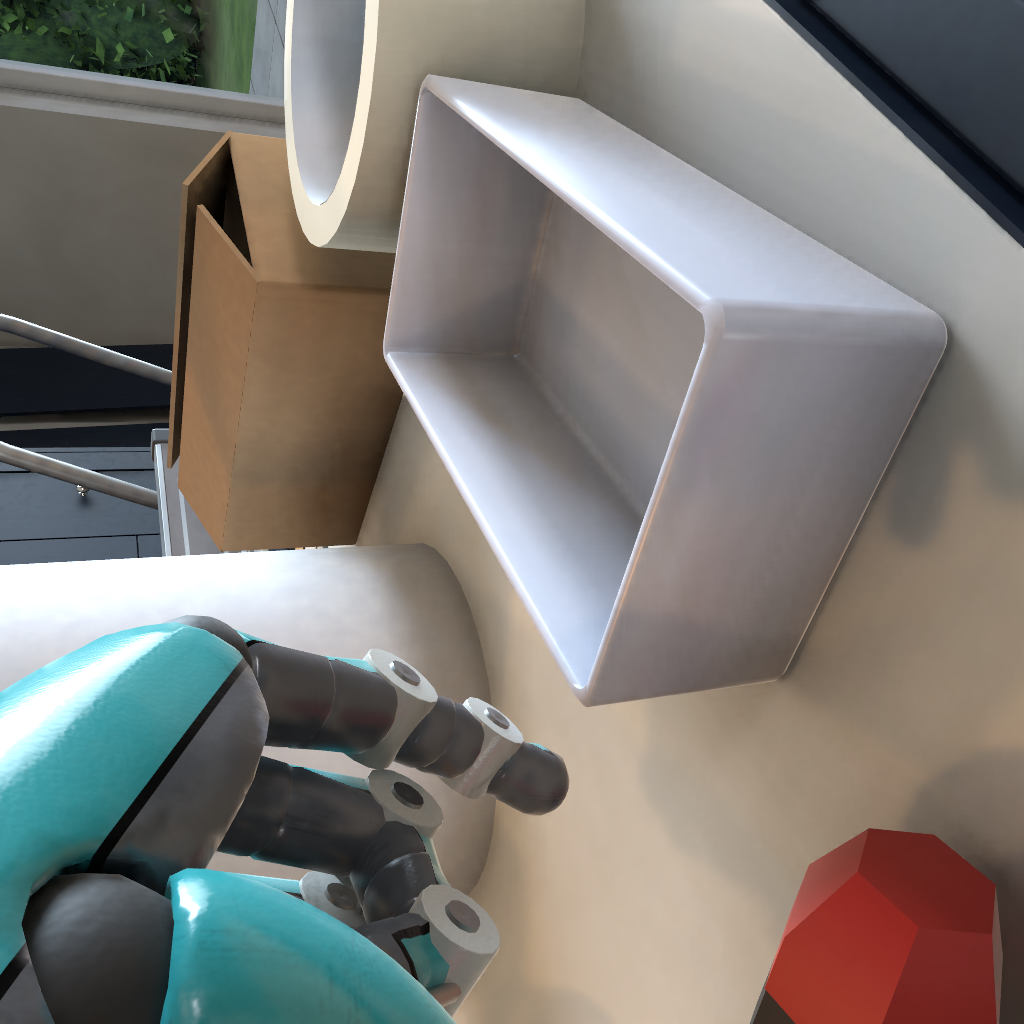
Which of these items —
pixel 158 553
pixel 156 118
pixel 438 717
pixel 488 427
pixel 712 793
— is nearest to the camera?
pixel 438 717

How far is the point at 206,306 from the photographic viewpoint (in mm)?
334

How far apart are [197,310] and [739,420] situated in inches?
10.53

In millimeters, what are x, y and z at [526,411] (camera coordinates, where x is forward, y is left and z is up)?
(230, -4, 25)

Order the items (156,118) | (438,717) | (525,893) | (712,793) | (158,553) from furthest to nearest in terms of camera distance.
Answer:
(156,118) → (158,553) → (525,893) → (712,793) → (438,717)

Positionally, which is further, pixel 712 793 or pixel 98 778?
pixel 712 793

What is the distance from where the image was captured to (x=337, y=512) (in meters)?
0.41

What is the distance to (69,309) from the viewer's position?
366.7cm

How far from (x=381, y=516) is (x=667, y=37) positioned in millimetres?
241

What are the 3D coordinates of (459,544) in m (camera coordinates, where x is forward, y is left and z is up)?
(0.311, 0.017, -0.011)

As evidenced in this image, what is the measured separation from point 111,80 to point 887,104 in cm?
365.5

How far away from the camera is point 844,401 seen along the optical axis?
13.0cm

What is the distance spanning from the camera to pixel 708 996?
191 mm

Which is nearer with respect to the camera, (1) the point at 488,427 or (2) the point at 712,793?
(2) the point at 712,793

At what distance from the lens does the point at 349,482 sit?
0.39m

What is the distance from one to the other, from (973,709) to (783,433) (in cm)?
4.7

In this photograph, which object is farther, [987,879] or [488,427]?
[488,427]

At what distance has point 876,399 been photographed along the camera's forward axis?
13.2 cm

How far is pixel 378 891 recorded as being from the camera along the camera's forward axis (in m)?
0.10

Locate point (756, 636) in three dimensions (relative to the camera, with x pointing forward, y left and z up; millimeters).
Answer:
(154, -40, -20)

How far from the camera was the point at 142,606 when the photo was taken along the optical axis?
0.891ft

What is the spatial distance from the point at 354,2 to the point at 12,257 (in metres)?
3.70

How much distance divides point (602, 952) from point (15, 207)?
3735 millimetres
